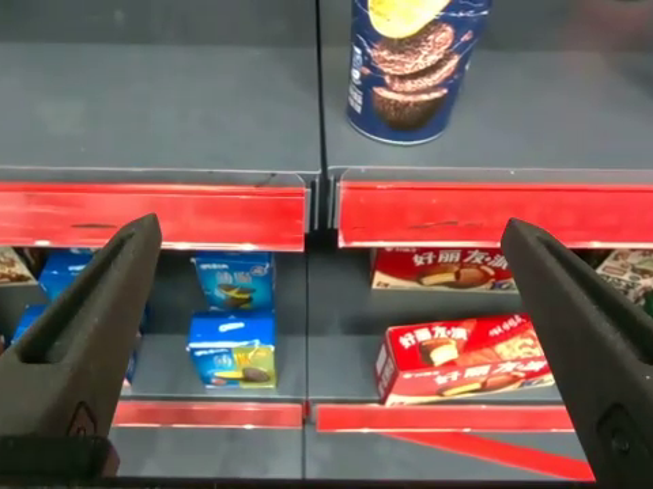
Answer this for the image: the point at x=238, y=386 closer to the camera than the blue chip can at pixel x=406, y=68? No.
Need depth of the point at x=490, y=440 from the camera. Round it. 82cm.
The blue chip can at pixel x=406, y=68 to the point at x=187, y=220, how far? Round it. 15cm.
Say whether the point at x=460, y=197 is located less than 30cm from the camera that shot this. Yes.
